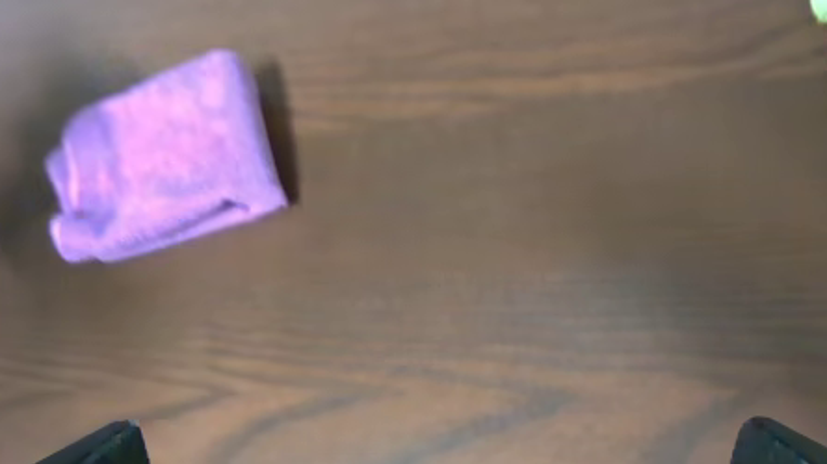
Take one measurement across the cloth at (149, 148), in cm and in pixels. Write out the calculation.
Real size ≈ 11.5 cm
Edge pixels: (130, 87), (179, 241)
Size in pixels = sqrt((179 - 130)^2 + (241 - 87)^2) = 162 px
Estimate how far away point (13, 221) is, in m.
0.468
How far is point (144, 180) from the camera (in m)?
0.392
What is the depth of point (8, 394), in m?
0.398
